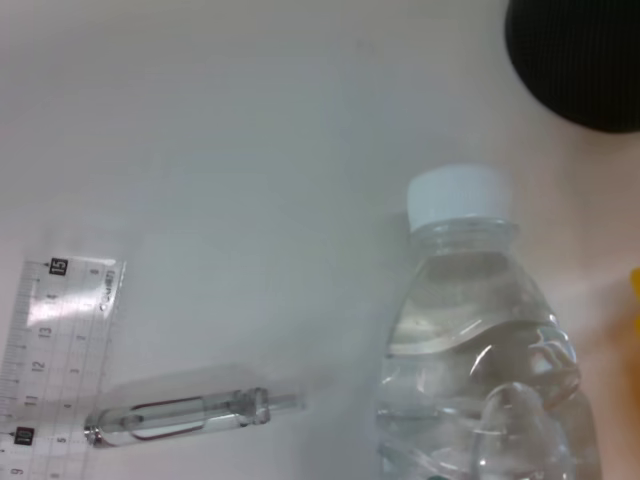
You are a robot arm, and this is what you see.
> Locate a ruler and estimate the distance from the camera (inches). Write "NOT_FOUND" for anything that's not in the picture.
(55, 350), 8 in
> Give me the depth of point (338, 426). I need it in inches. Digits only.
8
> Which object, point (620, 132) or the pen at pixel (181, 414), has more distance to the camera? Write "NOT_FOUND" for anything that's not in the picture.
point (620, 132)
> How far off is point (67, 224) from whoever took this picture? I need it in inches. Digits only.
8
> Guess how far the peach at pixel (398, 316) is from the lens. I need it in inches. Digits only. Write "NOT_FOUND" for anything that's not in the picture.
NOT_FOUND
